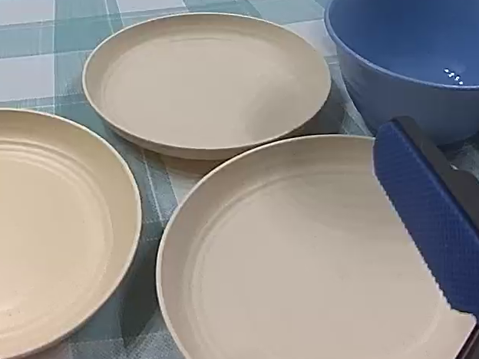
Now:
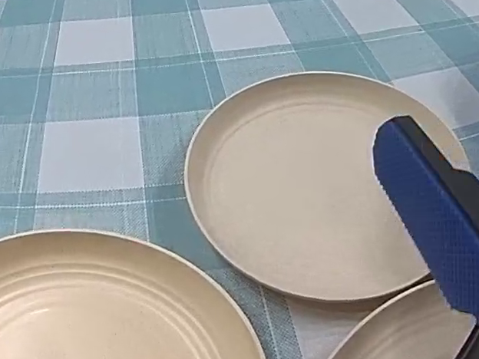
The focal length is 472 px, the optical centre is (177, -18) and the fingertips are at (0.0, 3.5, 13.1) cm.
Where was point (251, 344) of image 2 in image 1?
[126, 178]
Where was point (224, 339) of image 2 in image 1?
[103, 177]
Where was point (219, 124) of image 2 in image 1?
[117, 47]
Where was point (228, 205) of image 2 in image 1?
[122, 100]
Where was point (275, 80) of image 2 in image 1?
[167, 19]
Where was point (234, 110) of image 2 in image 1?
[131, 39]
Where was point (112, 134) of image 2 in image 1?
[31, 65]
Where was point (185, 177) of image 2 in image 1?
[83, 81]
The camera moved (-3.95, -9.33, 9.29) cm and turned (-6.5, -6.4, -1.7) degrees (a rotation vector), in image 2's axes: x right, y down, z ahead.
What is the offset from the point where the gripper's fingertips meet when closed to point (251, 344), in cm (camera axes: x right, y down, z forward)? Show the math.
Same point in image 1: (126, 178)
Lens distortion: too large to triangulate
Depth ≈ 17.8 cm
Right of the camera ≈ 3.6 cm
Down from the camera ≈ 17.6 cm
From the fingertips = (right, down, depth) − fingertips = (3.6, 17.6, 17.8) − (0.0, 3.5, 13.1) = (3.6, 14.1, 4.7) cm
Is that point where the fingertips would close? no
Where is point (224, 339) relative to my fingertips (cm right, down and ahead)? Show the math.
Same point in image 1: (103, 177)
Lens distortion: too large to triangulate
Depth ≈ 19.0 cm
Right of the camera ≈ 2.4 cm
Down from the camera ≈ 18.3 cm
From the fingertips = (right, down, depth) − fingertips = (2.4, 18.3, 19.0) − (0.0, 3.5, 13.1) = (2.4, 14.8, 5.9) cm
Is that point where the fingertips would close? no
